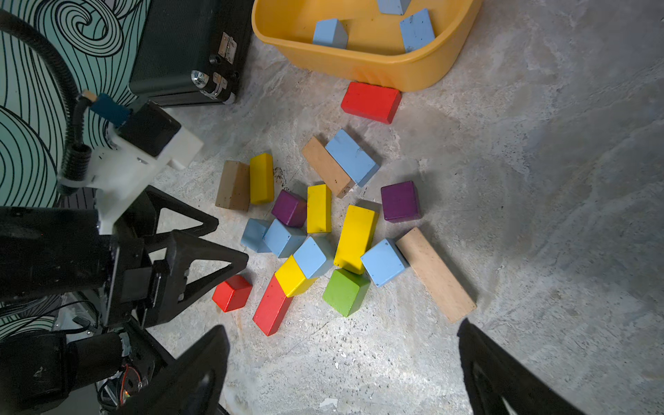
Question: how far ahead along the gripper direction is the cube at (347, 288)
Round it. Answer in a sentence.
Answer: Projected onto the approach axis, the distance from the fingertips to the cube at (347, 288) comes to 10 centimeters.

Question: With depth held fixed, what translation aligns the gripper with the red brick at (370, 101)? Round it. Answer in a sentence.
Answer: The in-plane displacement between the gripper axis and the red brick at (370, 101) amounts to 3 centimeters to the right and 7 centimeters up.

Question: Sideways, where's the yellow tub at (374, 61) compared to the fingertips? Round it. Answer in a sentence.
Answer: The arm's lateral step to align the jaws with the yellow tub is 3 centimeters to the right.

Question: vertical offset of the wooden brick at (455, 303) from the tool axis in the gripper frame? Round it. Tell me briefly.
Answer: You'd move 6 centimeters down.

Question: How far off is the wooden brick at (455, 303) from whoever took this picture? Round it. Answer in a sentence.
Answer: Relative to the camera, the wooden brick at (455, 303) sits at a depth of 19 centimeters.

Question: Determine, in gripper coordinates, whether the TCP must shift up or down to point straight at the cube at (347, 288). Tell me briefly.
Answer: The gripper should go down.

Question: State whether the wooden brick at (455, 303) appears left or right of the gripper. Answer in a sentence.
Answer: From the hand's current position, the wooden brick at (455, 303) is to the right.

